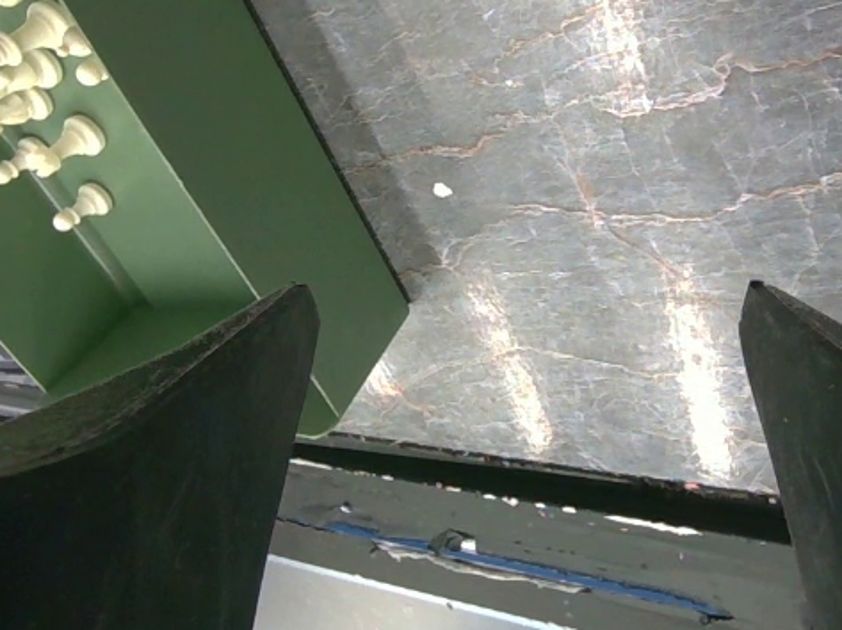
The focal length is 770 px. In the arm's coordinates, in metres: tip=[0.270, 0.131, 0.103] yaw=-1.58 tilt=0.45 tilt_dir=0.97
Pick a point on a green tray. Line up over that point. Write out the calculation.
Green tray: at (232, 223)
Where the gripper would land: (650, 90)
Error right in the picture ≈ -0.117 m
Error up in the picture ≈ -0.041 m
Picture right, in the arm's axes = (cos(yaw), sin(yaw)) = (cos(-1.58), sin(-1.58)) = (-0.009, -1.000)
Picture up, in the arm's axes = (-sin(yaw), cos(yaw)) = (1.000, -0.009)
Move = error right × picture right + error up × picture up = -0.117 × (-0.009, -1.000) + (-0.041) × (1.000, -0.009) = (-0.040, 0.117) m
New position = tip + move = (0.270, 0.131) + (-0.040, 0.117) = (0.230, 0.248) m
Length of the move = √((-0.040)² + 0.117²) = 0.124 m
Lined up before moving (within 0.02 m)? 0.124 ≥ 0.02, so no
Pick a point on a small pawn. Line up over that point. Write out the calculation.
Small pawn: at (91, 205)
Where the gripper would land: (650, 90)
Error right in the picture ≈ -0.250 m
Error up in the picture ≈ -0.099 m
Picture right, in the arm's axes = (cos(yaw), sin(yaw)) = (cos(-1.58), sin(-1.58)) = (-0.009, -1.000)
Picture up, in the arm's axes = (-sin(yaw), cos(yaw)) = (1.000, -0.009)
Move = error right × picture right + error up × picture up = -0.250 × (-0.009, -1.000) + (-0.099) × (1.000, -0.009) = (-0.097, 0.251) m
New position = tip + move = (0.270, 0.131) + (-0.097, 0.251) = (0.173, 0.382) m
Length of the move = √((-0.097)² + 0.251²) = 0.269 m
Lined up before moving (within 0.02 m)? 0.269 ≥ 0.02, so no
